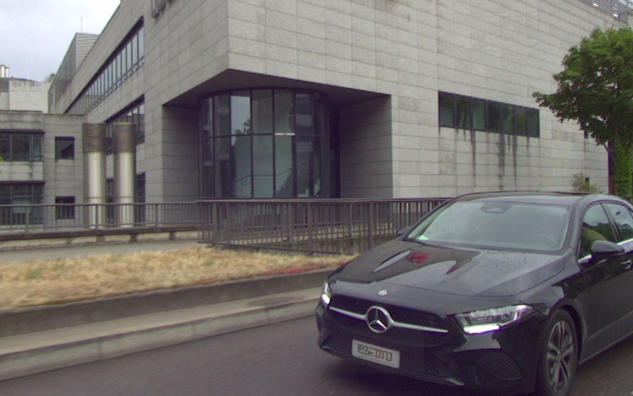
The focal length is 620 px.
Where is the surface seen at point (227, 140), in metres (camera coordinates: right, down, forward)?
(-3.65, -2.25, 25.17)

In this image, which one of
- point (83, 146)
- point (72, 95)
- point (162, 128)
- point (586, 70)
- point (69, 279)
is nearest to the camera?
point (69, 279)

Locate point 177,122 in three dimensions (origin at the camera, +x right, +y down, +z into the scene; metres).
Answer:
(-6.09, -3.17, 26.65)

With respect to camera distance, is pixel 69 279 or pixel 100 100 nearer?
pixel 69 279

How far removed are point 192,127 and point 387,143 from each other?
27.9 feet

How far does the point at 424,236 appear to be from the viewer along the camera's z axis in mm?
5849

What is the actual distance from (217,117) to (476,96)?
13060 millimetres

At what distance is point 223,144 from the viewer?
25338 mm

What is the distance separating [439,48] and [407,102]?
348 centimetres

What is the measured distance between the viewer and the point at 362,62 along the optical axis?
23785 millimetres

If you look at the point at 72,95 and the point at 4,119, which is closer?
the point at 4,119

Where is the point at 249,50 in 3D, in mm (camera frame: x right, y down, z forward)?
(-2114, -4453, 19421)

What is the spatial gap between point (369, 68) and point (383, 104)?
7.11 ft

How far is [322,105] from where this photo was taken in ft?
78.7

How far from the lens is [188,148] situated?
27110mm

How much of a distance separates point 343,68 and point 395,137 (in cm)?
395

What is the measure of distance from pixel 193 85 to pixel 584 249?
18.0 metres

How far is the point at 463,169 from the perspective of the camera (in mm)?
29388

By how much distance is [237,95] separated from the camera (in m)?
22.8

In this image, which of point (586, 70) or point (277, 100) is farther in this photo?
point (586, 70)

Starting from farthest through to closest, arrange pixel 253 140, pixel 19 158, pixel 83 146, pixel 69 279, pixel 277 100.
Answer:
pixel 19 158
pixel 277 100
pixel 253 140
pixel 83 146
pixel 69 279

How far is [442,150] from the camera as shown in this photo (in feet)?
92.2

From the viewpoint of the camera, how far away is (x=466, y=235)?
21.9 feet
